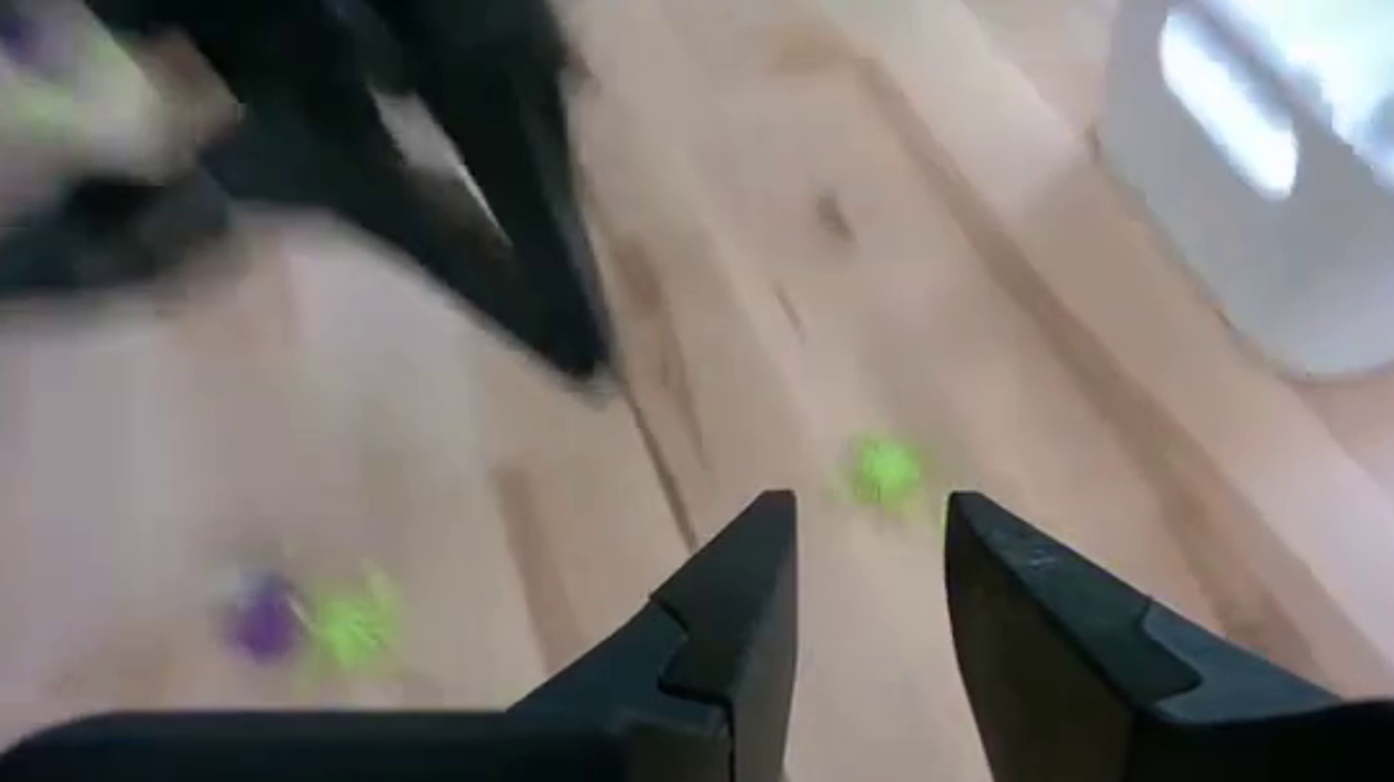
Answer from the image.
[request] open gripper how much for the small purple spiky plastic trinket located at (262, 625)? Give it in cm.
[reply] 1.9
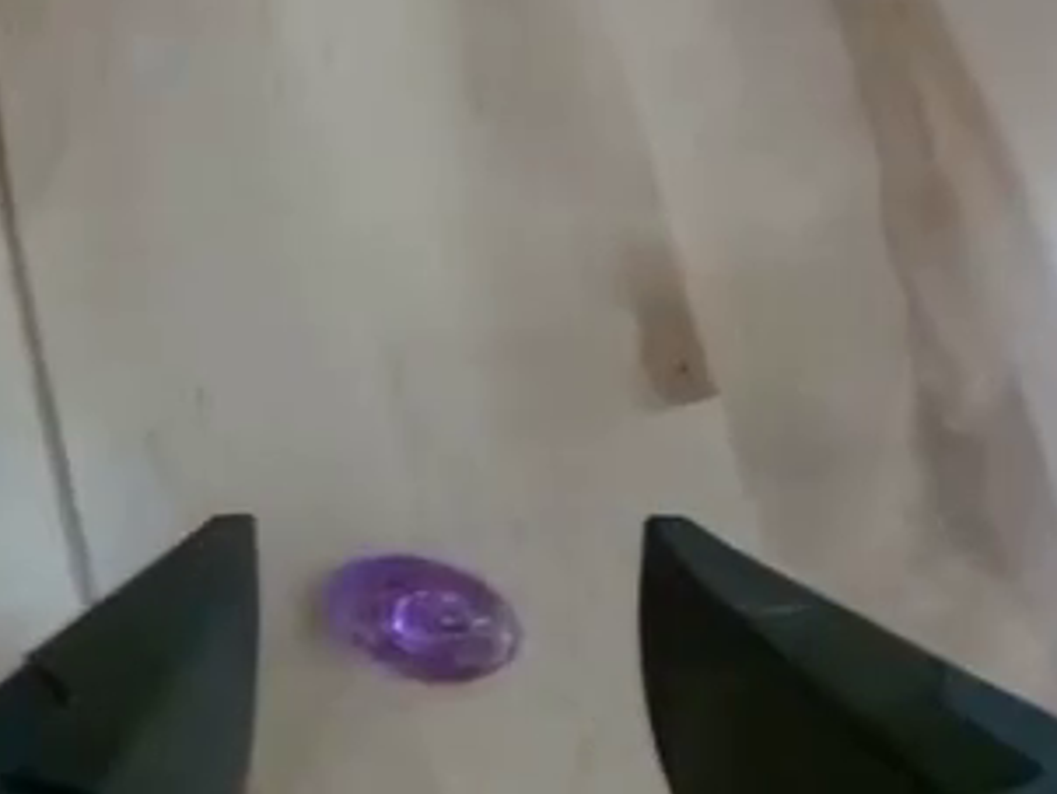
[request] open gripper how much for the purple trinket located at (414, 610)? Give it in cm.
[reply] 1.5
